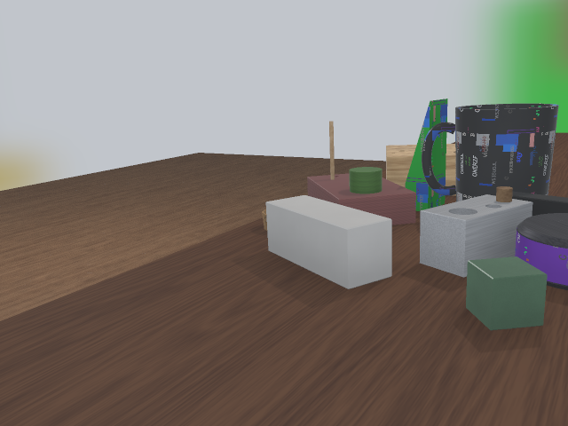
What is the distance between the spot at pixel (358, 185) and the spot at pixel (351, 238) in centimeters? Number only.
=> 17
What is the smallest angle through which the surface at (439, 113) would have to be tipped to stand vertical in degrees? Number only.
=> 0
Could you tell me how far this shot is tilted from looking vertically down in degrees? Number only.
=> 76
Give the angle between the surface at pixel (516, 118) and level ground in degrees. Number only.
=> 88
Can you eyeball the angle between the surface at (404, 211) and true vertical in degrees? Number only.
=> 0
